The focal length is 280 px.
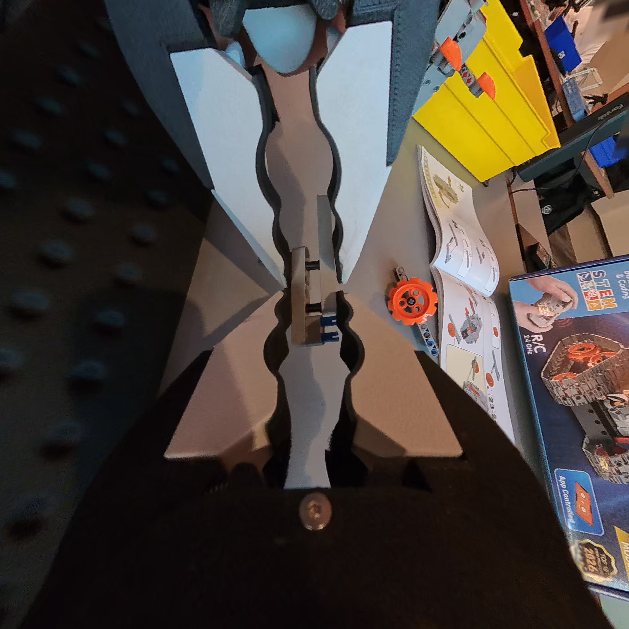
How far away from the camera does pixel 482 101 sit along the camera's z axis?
346 millimetres

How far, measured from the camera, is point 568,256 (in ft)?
12.265

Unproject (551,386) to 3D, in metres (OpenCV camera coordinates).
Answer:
(0.265, 0.081, 0.304)

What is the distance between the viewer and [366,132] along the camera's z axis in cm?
10.2

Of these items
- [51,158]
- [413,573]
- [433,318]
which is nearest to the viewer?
[413,573]

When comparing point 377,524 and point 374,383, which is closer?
point 377,524

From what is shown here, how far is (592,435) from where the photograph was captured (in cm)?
27.4

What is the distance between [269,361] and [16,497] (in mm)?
89

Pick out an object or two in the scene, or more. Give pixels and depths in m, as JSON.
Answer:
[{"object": "dark perforated panel", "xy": [61, 238], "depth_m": 0.112}, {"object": "open instruction booklet", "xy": [464, 274], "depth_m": 0.326}, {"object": "blue toy box", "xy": [596, 381], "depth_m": 0.284}, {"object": "blue pins", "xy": [328, 321], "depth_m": 0.136}, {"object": "orange gear wheel", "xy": [412, 302], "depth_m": 0.228}, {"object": "assembly", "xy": [299, 302], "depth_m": 0.142}]

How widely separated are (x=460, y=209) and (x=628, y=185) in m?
2.925

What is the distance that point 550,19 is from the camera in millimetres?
2309

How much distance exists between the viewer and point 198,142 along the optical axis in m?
0.102

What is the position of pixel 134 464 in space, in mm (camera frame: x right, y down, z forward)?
(-40, 33, 62)

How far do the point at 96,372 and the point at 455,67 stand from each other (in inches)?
12.01

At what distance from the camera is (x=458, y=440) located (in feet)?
0.213

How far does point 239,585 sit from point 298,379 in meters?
0.136

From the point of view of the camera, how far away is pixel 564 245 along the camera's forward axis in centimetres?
377.3

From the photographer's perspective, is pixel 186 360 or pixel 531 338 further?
pixel 531 338
